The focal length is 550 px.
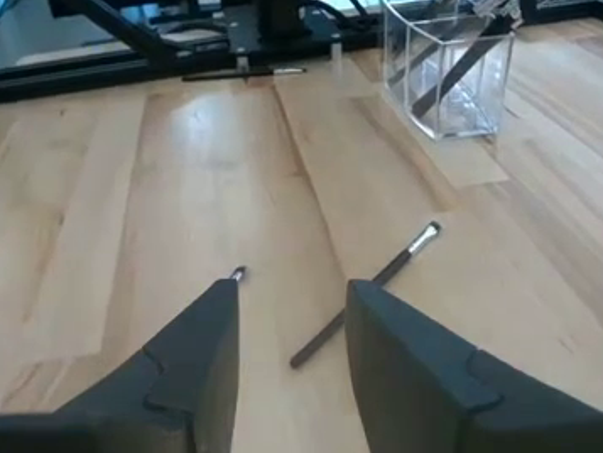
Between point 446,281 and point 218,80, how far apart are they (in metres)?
0.378

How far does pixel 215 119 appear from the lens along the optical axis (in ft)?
1.674

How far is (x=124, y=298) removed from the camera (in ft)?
1.038

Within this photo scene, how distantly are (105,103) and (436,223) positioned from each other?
38.2 cm

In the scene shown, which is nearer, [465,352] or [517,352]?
[465,352]

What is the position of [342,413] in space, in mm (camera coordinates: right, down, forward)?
(17, 83, 249)

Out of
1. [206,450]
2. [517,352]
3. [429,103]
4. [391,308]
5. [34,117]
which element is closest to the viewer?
[206,450]

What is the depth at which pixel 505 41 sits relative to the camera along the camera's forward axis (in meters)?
0.412

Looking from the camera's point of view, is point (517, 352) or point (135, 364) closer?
point (135, 364)

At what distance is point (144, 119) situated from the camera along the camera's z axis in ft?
1.716

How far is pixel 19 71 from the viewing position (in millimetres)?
618

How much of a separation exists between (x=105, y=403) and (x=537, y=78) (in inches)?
21.70

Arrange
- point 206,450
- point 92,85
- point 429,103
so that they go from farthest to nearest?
point 92,85 > point 429,103 > point 206,450

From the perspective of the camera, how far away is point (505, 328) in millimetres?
284

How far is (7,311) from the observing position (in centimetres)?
31.2

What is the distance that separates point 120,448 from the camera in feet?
0.113

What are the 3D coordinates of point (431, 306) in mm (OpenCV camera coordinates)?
(67, 42, 299)

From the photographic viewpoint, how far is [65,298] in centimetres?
31.9

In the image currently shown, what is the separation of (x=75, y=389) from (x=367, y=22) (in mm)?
535

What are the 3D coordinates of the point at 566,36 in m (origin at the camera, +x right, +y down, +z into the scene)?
(0.284, -0.206, 0.616)

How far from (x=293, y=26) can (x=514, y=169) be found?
32.6 cm

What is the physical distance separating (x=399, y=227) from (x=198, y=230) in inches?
5.17

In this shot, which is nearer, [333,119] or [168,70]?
[333,119]
